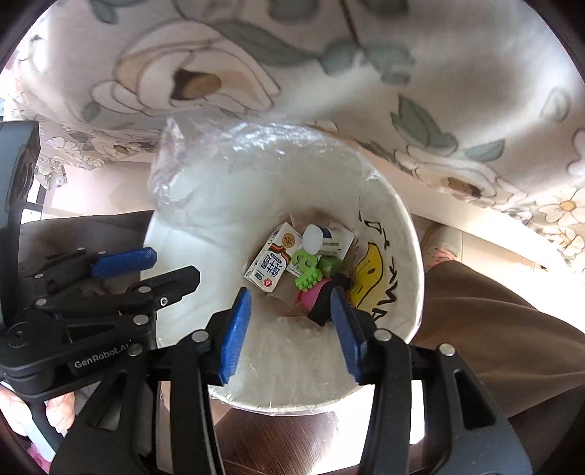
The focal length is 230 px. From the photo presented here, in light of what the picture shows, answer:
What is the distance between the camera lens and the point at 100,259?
11.6 cm

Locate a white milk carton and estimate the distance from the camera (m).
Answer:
(268, 264), 0.358 m

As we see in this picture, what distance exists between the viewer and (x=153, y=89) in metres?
0.068

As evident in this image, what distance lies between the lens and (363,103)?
68 mm

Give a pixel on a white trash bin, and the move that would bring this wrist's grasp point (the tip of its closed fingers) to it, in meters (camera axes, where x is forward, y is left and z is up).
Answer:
[205, 227], offset (0.116, 0.099, 0.051)

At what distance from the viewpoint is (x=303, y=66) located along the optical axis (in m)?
0.051

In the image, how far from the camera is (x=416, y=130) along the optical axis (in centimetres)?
7.2

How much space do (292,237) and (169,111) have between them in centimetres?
30.7

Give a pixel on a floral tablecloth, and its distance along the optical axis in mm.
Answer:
(292,61), 50 mm

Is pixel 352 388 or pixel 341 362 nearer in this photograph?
pixel 352 388

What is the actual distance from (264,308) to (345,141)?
0.270 metres

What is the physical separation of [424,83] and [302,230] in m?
0.353

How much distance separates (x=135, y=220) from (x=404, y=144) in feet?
1.076

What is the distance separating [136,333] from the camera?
6.4 cm

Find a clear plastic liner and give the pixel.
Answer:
(227, 160)

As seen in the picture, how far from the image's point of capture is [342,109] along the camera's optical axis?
0.080 m

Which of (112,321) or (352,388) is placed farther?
(352,388)

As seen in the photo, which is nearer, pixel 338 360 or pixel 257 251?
pixel 338 360

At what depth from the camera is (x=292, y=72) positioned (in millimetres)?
56

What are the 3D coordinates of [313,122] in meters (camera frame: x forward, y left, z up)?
(0.107, -0.012, 0.062)

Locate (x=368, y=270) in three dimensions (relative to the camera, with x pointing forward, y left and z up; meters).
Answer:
(0.254, -0.093, -0.037)
